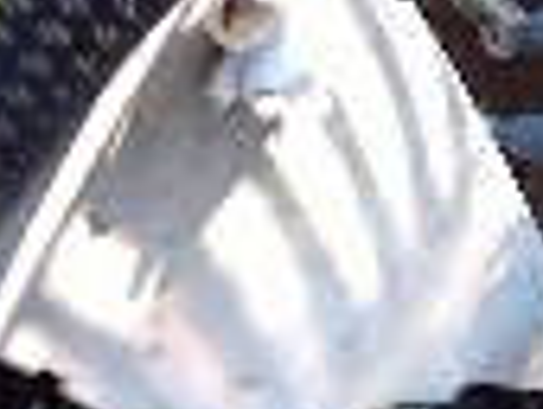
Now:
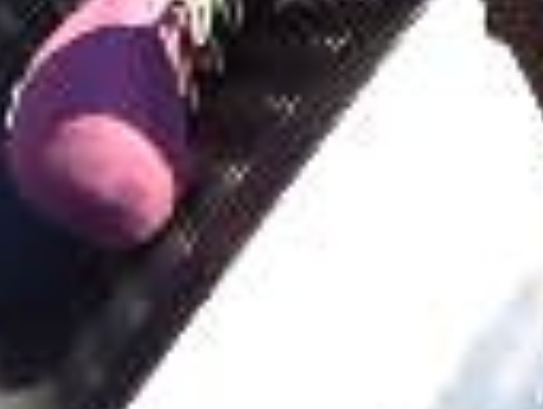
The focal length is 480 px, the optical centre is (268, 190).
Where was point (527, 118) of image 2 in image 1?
[431, 59]
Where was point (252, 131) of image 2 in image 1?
[152, 4]
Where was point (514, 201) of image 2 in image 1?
[423, 135]
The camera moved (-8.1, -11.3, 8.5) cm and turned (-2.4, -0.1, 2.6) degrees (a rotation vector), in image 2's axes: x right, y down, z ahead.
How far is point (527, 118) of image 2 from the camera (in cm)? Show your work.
Same point in image 1: (431, 59)
Lens distortion: too large to triangulate
Depth ≈ 47.6 cm
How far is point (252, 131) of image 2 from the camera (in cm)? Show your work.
Same point in image 1: (152, 4)
Lens distortion: too large to triangulate
Depth ≈ 23.5 cm
